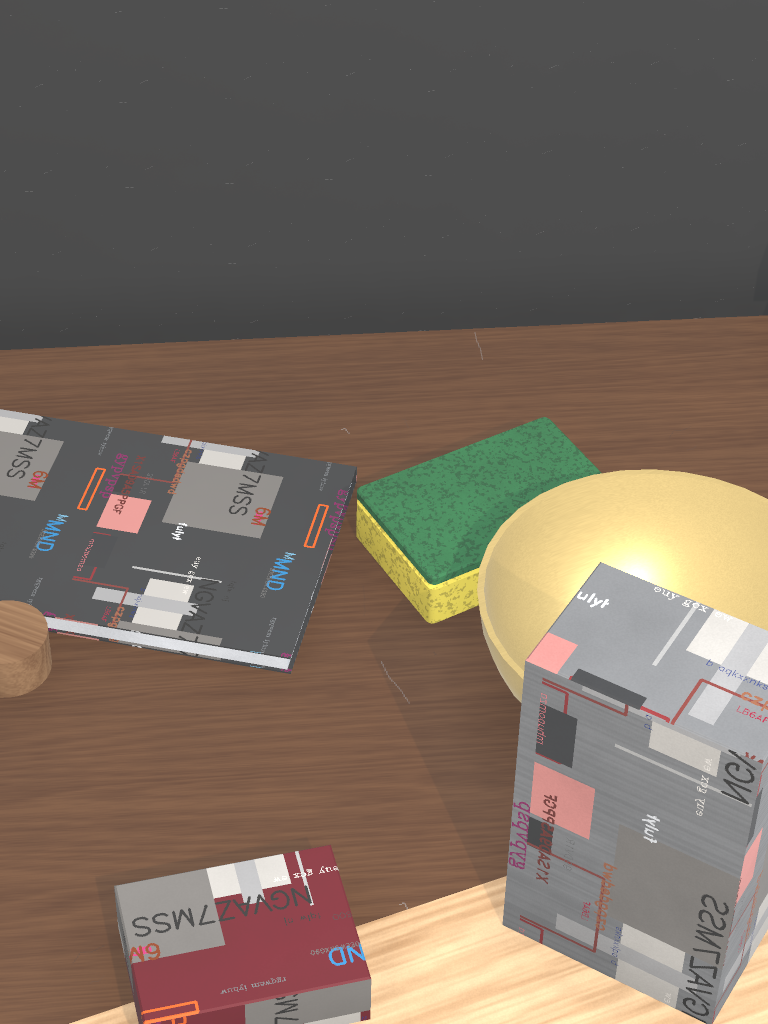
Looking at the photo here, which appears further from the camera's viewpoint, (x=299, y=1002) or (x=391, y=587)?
(x=391, y=587)

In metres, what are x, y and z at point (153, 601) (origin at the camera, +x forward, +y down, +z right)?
(1.073, 0.042, -0.107)

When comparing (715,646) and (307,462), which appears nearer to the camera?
(715,646)

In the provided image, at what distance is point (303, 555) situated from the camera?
1097 millimetres

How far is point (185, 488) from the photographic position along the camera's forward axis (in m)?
1.130

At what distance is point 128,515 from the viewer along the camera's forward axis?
3.659 feet

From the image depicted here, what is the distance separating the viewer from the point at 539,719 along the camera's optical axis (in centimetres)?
86.0

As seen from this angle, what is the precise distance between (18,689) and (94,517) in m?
0.110

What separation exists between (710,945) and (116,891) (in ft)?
0.776

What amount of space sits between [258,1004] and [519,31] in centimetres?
51.3

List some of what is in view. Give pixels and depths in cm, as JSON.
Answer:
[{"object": "sponge", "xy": [460, 511], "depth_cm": 109.0}]

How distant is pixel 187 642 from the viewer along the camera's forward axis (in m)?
1.059

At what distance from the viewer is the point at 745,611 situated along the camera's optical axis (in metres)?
1.065

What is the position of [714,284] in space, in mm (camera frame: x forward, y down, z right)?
(1269, -125, 182)

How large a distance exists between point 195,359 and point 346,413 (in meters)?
0.091

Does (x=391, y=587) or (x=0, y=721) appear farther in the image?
(x=391, y=587)

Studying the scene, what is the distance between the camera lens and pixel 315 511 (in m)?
1.120

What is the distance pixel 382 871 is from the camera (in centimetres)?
97.4
